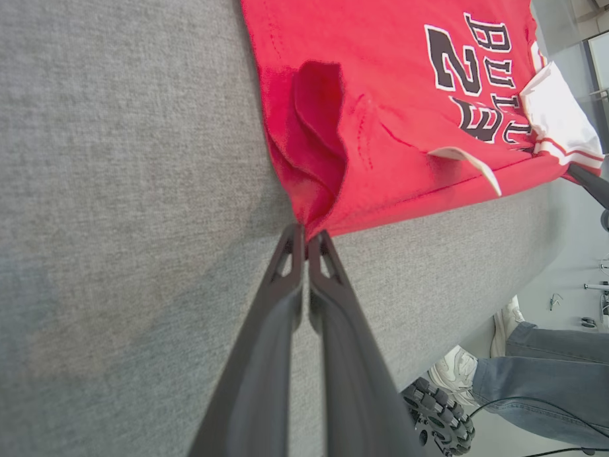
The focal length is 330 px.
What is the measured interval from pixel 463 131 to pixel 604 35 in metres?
4.12

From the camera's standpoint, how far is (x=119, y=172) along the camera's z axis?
94mm

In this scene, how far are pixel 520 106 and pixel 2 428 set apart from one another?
0.39 m

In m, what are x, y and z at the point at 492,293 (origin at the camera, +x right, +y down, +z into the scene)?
(0.163, 0.056, 0.285)

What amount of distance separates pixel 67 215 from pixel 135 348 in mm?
45

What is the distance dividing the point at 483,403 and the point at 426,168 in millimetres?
829

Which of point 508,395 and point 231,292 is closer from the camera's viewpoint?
point 231,292

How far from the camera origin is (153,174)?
0.10m

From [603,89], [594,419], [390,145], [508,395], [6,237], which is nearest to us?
[6,237]

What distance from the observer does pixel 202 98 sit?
111mm

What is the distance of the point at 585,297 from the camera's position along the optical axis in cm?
190.6

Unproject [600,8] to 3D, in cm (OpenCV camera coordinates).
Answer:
(289.7, -215.3, 301.6)

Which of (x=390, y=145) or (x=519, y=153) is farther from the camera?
(x=519, y=153)

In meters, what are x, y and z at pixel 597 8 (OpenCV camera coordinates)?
(2.878, -2.158, 3.026)

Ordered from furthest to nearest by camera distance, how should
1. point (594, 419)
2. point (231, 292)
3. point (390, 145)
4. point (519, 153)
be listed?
point (594, 419)
point (519, 153)
point (390, 145)
point (231, 292)

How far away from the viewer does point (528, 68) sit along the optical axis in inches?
12.46

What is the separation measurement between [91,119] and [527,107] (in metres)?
0.34

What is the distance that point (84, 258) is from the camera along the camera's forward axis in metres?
0.09

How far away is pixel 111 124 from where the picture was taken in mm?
92

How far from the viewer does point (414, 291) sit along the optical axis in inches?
7.87

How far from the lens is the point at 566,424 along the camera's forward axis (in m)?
0.64

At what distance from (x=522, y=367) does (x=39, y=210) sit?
0.93 meters

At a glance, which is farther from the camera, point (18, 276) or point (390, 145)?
point (390, 145)
